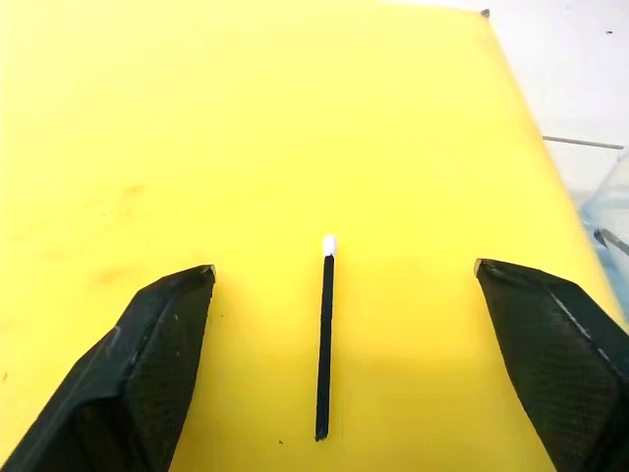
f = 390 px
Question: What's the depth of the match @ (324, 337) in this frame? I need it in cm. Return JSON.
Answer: {"value_cm": 9.5}

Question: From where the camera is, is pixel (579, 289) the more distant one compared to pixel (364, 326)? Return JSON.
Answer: {"value": false}

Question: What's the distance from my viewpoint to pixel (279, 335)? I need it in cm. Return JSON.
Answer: {"value_cm": 9.5}

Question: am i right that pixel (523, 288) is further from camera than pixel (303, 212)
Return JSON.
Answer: {"value": false}

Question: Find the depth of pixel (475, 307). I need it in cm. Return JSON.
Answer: {"value_cm": 9.9}

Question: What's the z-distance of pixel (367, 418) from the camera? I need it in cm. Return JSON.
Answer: {"value_cm": 8.6}

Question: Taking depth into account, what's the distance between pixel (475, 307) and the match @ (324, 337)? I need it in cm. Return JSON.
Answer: {"value_cm": 4.0}

